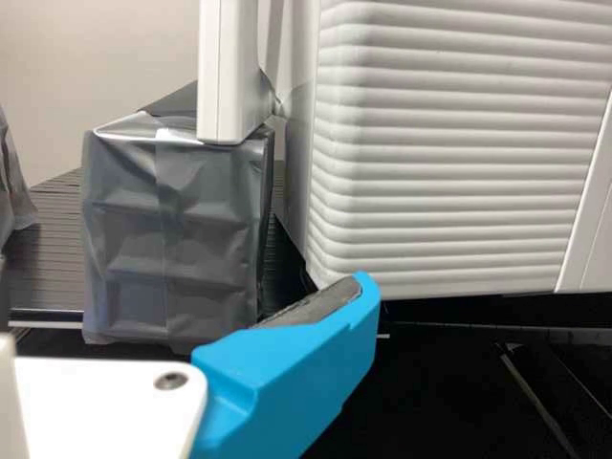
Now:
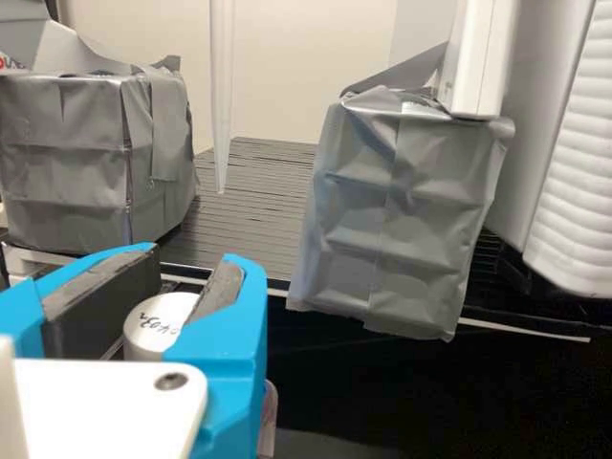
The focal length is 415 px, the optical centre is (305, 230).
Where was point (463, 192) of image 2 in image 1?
[230, 213]
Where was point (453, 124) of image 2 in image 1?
[208, 149]
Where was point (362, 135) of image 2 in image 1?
[121, 162]
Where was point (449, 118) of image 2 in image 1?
[201, 143]
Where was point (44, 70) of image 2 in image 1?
out of view
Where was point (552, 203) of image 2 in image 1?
[313, 217]
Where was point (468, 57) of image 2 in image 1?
[202, 86]
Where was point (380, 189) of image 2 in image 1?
[152, 215]
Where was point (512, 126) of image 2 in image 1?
[261, 149]
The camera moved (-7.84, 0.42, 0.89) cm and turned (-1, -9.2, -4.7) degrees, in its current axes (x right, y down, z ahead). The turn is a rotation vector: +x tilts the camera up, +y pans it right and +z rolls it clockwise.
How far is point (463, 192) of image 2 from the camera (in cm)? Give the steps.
In image 1: (230, 213)
Lens distortion: small
Corrected for the turn = (230, 213) rotated by (1, 9.2, 4.7) degrees = (299, 203)
Shift in x = 299 - 463 = -164 px
Pixels from centre = 299 - 305 = -6 px
Depth = (focal length · move right - pixels from centre · move ahead) / shift = (415 · (-7.84) - (-6) · 0.89) / (-164) = (-3253.6 - (-5.34)) / (-164) = -3248.26 / (-164) = 19.8 cm
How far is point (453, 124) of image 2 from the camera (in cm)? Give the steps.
In image 1: (208, 149)
Lens distortion: small
Corrected for the turn = (208, 149) rotated by (1, 9.2, 4.7) degrees = (283, 139)
Shift in x = 283 - 453 = -170 px
Pixels from centre = 283 - 305 = -22 px
Depth = (focal length · move right - pixels from centre · move ahead) / shift = (415 · (-7.84) - (-22) · 0.89) / (-170) = (-3253.6 - (-19.58)) / (-170) = -3234.02 / (-170) = 19.0 cm
